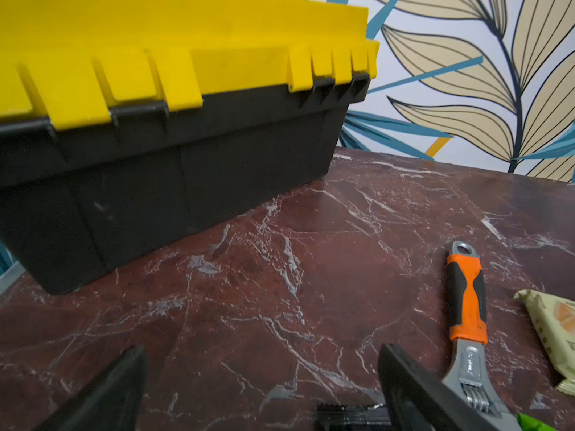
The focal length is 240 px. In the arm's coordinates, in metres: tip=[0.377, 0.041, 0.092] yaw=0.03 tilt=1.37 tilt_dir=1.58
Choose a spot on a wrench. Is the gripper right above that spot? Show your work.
Wrench: at (467, 297)
Spot straight below the gripper: (246, 420)
Error right in the picture ~ 0.181 m
Error up in the picture ~ 0.078 m
Picture right, in the arm's axes = (cos(yaw), sin(yaw)) = (cos(0.03), sin(0.03)) = (1.000, 0.030)
Picture up, in the arm's axes = (-sin(yaw), cos(yaw)) = (-0.030, 1.000)
Move = error right * picture right + error up * picture up = 0.181 * (1.000, 0.030) + 0.078 * (-0.030, 1.000) = (0.179, 0.083) m
Goal = tip + move = (0.377, 0.041) + (0.179, 0.083) = (0.556, 0.124) m
Length of the move = sqrt(0.179**2 + 0.083**2) = 0.197 m
Lined up (within 0.02 m)? 0.197 >= 0.02, so no
